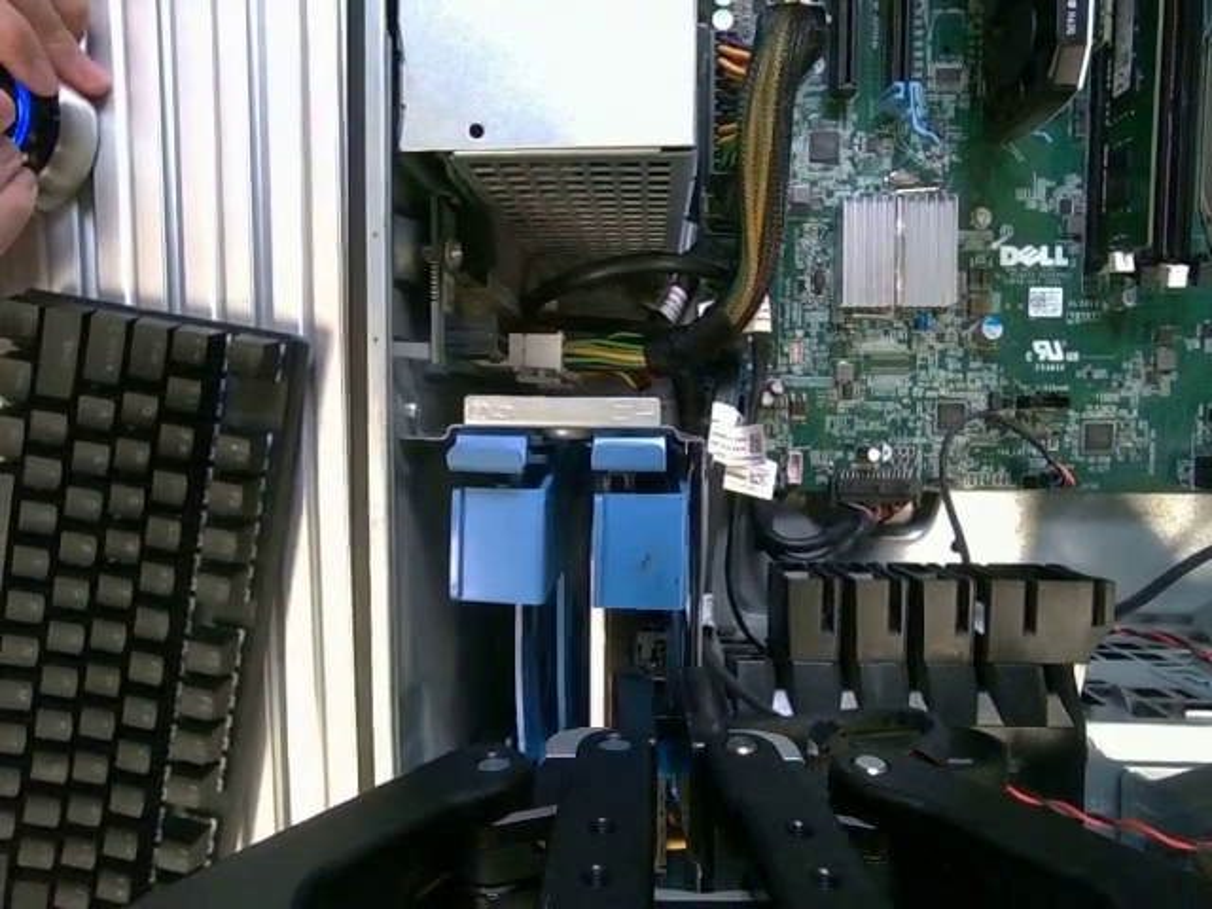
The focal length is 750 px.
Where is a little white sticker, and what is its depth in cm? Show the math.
Position in the image: (750, 481)
Edges: (724, 480), (775, 480)
Apparent span = 775 - 724 = 51 px
True span: about 1.8 cm
Depth = focal length * true span / apparent span = 750 * 1.8 / 51 = 26.5 cm
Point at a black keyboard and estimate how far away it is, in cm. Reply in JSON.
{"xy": [148, 425], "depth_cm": 30.3}
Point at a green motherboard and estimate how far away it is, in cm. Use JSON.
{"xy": [1095, 358], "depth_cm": 29.4}
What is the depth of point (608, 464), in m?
0.16
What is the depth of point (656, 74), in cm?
15.3
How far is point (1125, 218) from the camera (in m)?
0.27
